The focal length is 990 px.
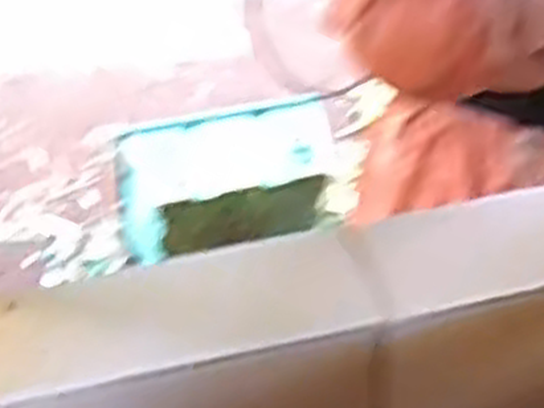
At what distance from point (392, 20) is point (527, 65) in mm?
112

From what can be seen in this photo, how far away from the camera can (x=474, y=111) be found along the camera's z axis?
38.52 inches

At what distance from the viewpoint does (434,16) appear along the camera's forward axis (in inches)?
30.17

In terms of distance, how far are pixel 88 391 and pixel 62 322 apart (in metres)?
0.080

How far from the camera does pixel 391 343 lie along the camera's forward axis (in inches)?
25.62

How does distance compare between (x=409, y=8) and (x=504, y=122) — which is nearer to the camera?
(x=409, y=8)

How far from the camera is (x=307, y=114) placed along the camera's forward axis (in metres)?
2.296

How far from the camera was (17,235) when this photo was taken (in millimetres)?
2649

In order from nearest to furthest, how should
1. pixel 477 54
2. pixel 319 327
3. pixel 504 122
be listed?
pixel 319 327, pixel 477 54, pixel 504 122

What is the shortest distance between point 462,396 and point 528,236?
0.404ft

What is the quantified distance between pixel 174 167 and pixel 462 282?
1.640 metres

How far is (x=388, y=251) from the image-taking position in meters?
0.679

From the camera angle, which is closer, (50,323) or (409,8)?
(50,323)

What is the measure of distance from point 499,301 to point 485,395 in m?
0.096

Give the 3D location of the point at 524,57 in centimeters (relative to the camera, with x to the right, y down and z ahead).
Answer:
(19.3, -11.2, 76.3)

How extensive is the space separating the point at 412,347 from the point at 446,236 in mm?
80

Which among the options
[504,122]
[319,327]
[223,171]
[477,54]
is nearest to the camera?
[319,327]

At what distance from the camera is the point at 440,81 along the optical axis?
79.5 cm

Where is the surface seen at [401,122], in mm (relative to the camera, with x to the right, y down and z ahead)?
(136, -86, 1047)

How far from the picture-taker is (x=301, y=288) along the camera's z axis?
67.4 cm

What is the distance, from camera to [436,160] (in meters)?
1.019

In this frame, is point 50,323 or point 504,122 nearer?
point 50,323

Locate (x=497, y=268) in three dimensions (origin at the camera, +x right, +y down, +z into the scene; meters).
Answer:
(0.146, 0.042, 0.656)
